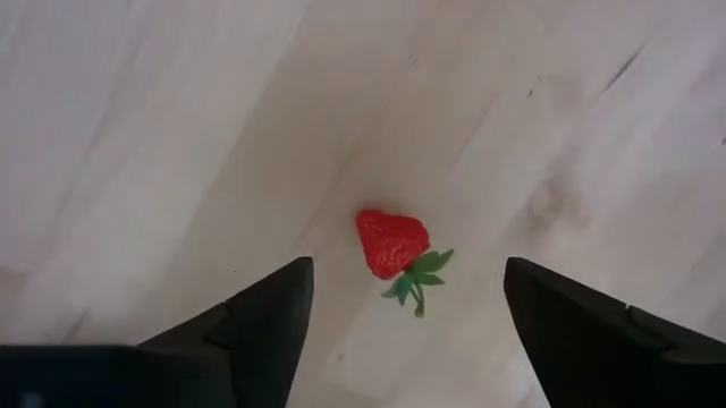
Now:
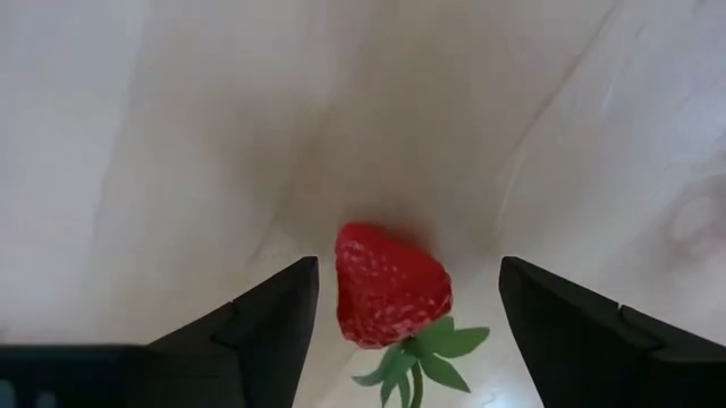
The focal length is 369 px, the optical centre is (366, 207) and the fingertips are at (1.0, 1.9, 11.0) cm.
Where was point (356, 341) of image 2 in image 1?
[379, 276]
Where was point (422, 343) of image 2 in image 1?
[416, 268]
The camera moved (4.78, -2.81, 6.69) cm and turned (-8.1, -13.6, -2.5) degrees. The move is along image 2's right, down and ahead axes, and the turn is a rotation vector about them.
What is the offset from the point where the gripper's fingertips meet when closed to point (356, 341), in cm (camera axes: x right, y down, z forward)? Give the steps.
Match in image 1: (379, 276)
Lens distortion: small
Without the rotation = (379, 276) rotated by (8.1, 13.6, 2.5) degrees = (466, 227)
Shift in y = 227 - 341 = -114 px
Pixels from centre = 227 - 207 = 20 px
Depth = (focal length × move down - pixels from centre × move ahead) / shift = (369 × (-2.81) - 20 × 6.69) / (-114) = (-1036.89 - 133.8) / (-114) = -1170.69 / (-114) = 10.3 cm
Right of the camera = (x - centre x) × depth / focal length = (356 - 366) × 10.3 / 369 = -0.3 cm
Down from the camera = (y - centre y) × depth / focal length = (341 - 207) × 10.3 / 369 = 3.7 cm
From the fingertips = (right, down, depth) - fingertips = (-0.3, 3.7, 10.3) - (1.0, 1.9, 11.0) = (-1.3, 1.8, -0.7) cm
Between the fingers? maybe
